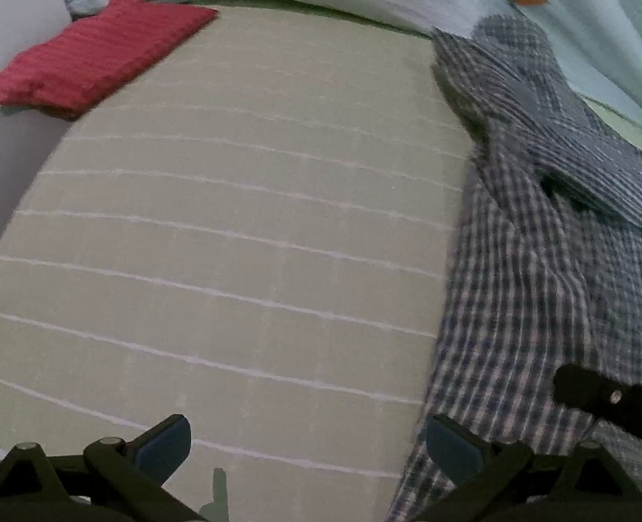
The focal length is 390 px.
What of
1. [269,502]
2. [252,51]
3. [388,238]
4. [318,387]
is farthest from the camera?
[252,51]

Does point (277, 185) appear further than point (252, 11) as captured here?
No

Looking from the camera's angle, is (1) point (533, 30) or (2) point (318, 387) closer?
(2) point (318, 387)

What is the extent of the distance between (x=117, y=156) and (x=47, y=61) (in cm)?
23.3

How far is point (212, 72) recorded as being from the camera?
37.7 centimetres

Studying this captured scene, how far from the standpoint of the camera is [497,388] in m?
0.212

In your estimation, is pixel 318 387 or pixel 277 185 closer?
pixel 318 387

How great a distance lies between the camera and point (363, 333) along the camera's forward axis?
0.237 metres

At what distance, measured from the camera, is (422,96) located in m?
0.391

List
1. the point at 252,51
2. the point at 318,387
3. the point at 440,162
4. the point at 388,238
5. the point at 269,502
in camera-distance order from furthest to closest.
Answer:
the point at 252,51 > the point at 440,162 > the point at 388,238 > the point at 318,387 > the point at 269,502

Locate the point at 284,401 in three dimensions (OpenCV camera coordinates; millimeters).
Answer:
(-21, 79, 209)

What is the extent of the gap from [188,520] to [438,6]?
62.3cm

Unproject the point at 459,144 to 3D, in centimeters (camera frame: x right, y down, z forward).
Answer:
(13.4, -11.8, 35.3)

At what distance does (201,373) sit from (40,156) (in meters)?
0.286

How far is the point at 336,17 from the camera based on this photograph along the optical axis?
1.601 feet

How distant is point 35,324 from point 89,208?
0.331ft

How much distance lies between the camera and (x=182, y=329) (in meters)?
0.225

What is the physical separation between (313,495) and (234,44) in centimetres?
46.9

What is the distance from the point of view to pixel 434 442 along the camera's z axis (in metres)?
0.122

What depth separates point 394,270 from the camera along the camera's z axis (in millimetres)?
265

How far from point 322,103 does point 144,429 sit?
317 mm

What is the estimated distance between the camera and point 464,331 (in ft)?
0.786

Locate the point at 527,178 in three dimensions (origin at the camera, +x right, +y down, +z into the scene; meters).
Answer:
(0.175, -0.077, 0.295)
